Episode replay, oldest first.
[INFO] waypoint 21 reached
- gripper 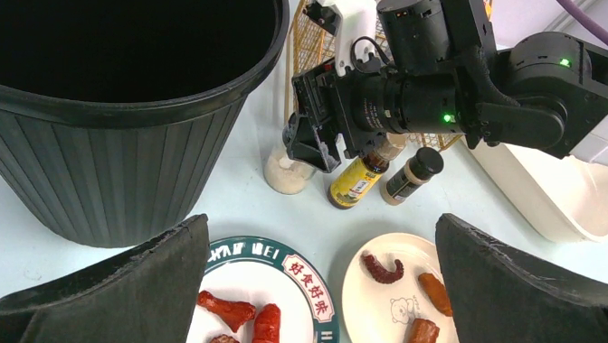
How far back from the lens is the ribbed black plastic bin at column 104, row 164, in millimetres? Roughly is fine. 253 mm
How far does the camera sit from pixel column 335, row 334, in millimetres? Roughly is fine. 430 mm
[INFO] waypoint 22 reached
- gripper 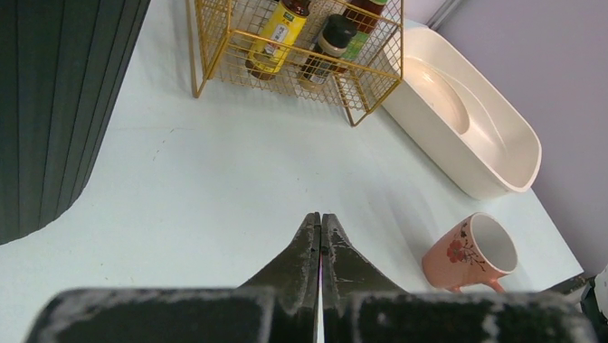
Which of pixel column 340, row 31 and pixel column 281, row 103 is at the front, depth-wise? pixel column 340, row 31
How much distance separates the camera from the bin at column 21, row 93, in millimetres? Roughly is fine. 187 mm
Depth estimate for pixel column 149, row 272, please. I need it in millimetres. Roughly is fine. 354 mm
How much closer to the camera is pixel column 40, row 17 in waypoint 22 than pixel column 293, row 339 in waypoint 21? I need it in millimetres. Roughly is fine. 264 mm
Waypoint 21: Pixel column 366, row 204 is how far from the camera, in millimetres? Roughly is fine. 560 mm
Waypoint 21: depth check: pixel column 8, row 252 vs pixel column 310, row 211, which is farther pixel column 310, row 211
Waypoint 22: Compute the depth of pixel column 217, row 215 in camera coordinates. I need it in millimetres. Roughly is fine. 421 mm
